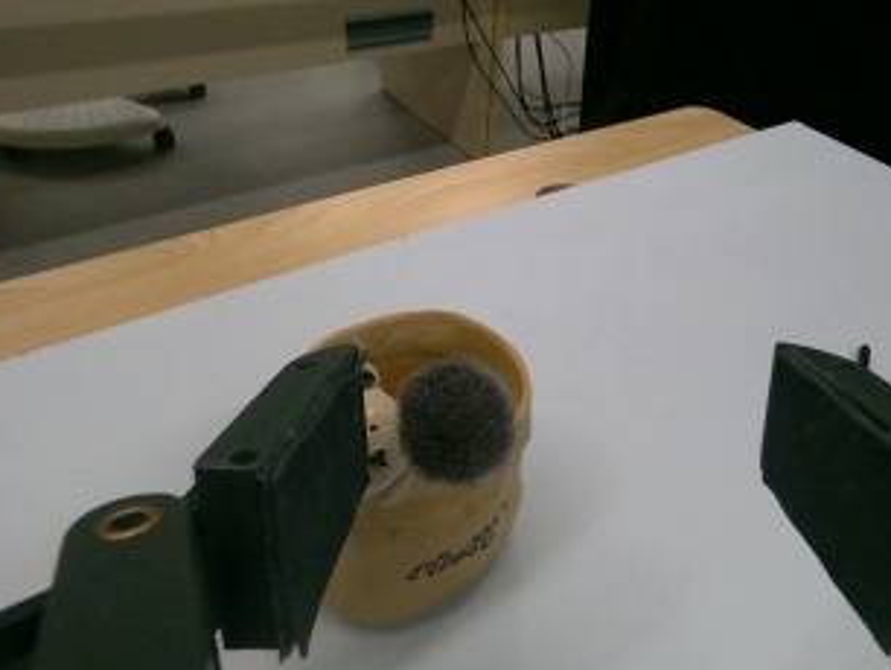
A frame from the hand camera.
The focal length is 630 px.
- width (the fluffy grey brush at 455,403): 2 cm
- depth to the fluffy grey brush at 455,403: 12 cm
